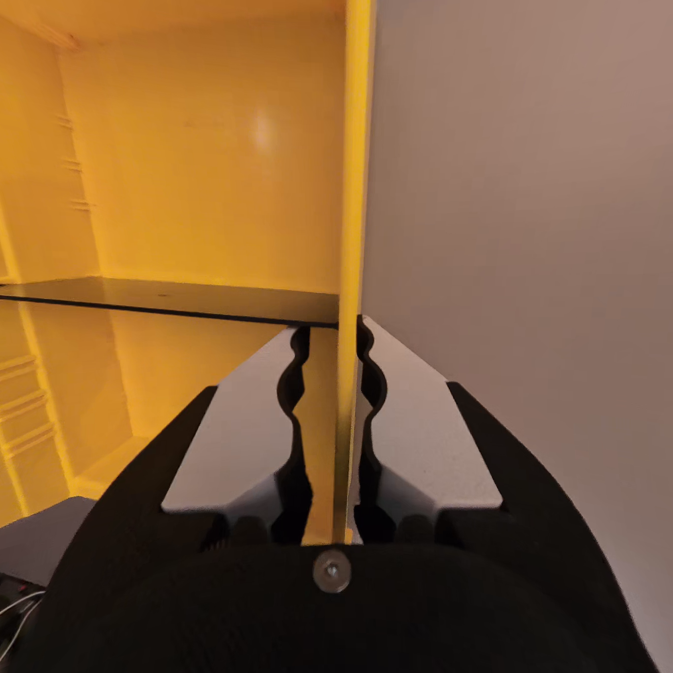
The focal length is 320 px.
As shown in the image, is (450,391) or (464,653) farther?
(450,391)

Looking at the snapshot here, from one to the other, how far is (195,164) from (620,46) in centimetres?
21.1

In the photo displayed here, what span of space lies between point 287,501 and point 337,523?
75 mm

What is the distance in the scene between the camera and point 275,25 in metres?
0.165

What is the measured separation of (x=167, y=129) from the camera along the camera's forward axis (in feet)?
0.627

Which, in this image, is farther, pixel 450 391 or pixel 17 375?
pixel 17 375

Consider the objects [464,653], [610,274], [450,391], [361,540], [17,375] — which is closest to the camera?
[464,653]

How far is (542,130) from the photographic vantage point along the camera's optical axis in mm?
154

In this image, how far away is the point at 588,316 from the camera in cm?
16.9

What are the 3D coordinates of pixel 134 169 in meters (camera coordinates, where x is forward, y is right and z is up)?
(0.203, -0.125, 0.102)

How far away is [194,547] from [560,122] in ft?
0.688

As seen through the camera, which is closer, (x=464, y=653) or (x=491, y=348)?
(x=464, y=653)

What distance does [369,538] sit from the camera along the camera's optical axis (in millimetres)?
227

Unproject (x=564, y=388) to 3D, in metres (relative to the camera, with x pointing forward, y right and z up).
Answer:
(0.180, 0.129, -0.031)

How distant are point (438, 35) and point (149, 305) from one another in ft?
0.597

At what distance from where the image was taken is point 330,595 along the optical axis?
4.7 centimetres

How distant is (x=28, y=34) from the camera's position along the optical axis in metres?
0.180

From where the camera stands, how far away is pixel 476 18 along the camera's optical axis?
0.149 meters

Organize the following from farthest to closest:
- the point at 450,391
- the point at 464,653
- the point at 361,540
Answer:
1. the point at 361,540
2. the point at 450,391
3. the point at 464,653

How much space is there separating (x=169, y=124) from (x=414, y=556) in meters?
0.236

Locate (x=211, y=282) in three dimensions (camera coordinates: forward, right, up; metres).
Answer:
(0.210, -0.081, 0.033)

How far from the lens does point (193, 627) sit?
1.69 inches
